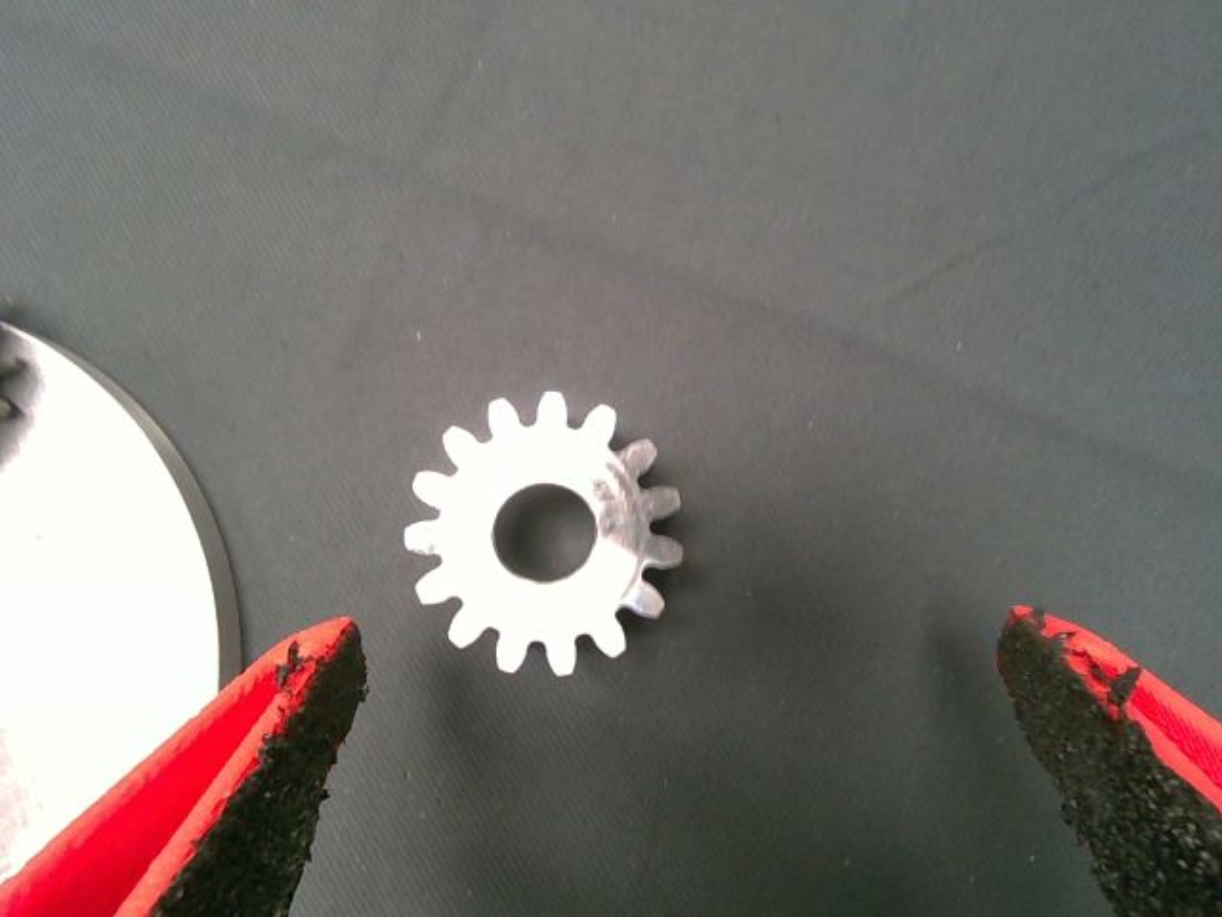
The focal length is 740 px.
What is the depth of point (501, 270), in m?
0.142
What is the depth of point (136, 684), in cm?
12.6
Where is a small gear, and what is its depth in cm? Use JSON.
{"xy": [524, 457], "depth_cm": 11.5}
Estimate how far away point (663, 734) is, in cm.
13.4
